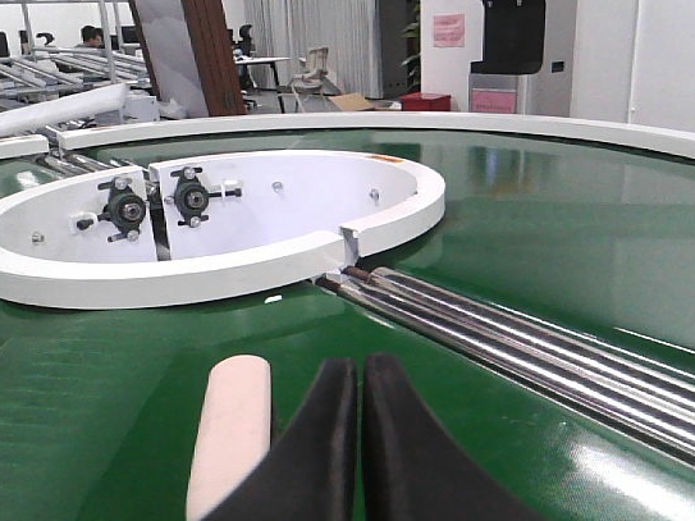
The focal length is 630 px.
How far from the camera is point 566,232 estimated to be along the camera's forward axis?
2.586ft

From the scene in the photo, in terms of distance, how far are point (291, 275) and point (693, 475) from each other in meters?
0.394

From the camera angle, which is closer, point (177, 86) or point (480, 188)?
point (480, 188)

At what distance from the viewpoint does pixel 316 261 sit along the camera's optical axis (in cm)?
66.0

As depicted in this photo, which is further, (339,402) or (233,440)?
(233,440)

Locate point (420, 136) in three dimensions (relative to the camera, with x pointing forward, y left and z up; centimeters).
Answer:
(151.1, -17.6, 30.0)

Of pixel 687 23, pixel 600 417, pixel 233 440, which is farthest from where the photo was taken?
pixel 687 23

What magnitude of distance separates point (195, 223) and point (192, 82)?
3.725 ft

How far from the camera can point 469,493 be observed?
0.073 m

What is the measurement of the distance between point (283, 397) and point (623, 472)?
23.0cm

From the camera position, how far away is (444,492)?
0.073 meters

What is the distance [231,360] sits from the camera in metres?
0.400

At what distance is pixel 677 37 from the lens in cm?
323.1

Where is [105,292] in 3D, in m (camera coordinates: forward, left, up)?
(0.608, 0.230, -0.030)

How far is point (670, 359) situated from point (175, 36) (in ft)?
6.462

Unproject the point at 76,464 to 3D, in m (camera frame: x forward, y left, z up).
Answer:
(0.407, 0.171, -0.128)

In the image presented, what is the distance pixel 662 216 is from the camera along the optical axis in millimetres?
827

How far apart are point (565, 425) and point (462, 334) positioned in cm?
14.0

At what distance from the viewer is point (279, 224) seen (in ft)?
3.819

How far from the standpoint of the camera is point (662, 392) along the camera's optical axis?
44.6 cm

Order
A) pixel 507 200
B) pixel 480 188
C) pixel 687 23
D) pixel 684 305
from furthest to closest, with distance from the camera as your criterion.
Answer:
pixel 687 23, pixel 480 188, pixel 507 200, pixel 684 305

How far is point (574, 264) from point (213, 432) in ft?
1.577
